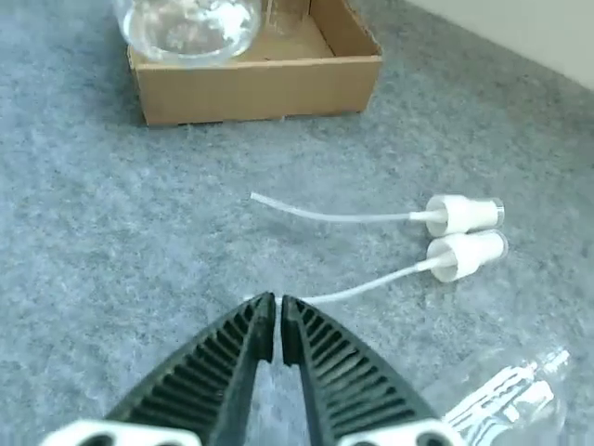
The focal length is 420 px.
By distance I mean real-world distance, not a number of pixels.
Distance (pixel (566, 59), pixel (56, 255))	42.1 centimetres
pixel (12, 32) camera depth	29.6 centimetres
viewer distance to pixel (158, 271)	20.5 centimetres
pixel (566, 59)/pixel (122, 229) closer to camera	pixel (122, 229)
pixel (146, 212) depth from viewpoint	22.4 centimetres
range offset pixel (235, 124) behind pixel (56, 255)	7.4 centimetres
